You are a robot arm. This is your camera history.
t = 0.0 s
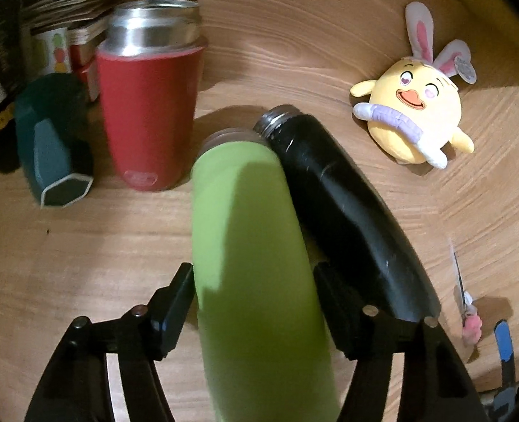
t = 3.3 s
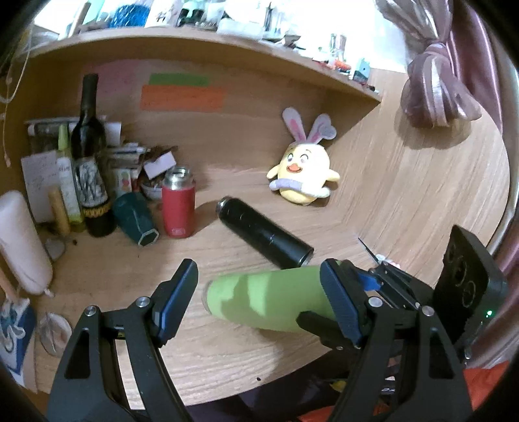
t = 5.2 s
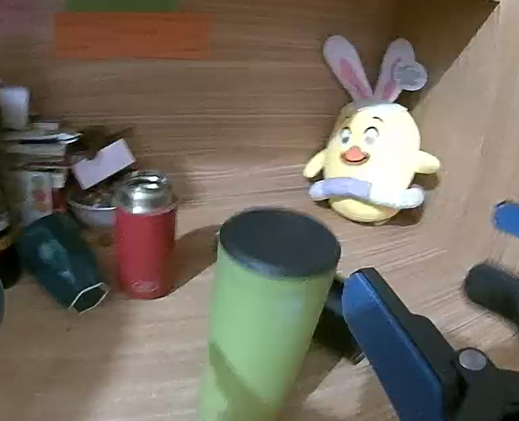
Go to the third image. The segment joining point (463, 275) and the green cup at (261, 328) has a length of 429 millimeters.
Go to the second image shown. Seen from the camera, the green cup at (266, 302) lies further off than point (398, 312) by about 93 millimeters.
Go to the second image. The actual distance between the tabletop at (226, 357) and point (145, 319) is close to 193 millimeters.
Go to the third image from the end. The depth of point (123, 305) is 110 millimeters.
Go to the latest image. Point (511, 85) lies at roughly 439 millimeters from the camera.
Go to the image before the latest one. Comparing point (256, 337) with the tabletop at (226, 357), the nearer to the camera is the tabletop at (226, 357).
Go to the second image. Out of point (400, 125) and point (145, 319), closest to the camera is point (145, 319).
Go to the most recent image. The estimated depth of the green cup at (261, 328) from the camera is 209 millimeters.
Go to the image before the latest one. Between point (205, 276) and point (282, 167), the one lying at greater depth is point (282, 167).
